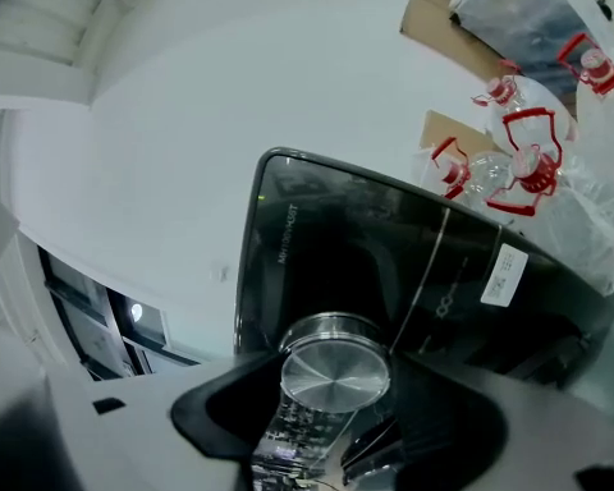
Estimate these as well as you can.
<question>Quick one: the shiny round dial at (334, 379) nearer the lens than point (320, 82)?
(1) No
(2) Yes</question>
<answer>(2) Yes</answer>
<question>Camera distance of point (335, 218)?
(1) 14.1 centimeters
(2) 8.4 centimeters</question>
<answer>(2) 8.4 centimeters</answer>
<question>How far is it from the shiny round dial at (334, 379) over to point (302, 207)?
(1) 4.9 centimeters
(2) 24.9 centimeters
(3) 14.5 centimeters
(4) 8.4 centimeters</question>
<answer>(4) 8.4 centimeters</answer>
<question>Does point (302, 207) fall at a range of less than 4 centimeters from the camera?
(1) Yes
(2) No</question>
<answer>(2) No</answer>
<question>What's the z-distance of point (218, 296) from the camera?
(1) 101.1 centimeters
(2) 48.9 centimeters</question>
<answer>(1) 101.1 centimeters</answer>
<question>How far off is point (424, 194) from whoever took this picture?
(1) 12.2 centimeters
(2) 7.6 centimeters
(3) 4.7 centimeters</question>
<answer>(2) 7.6 centimeters</answer>
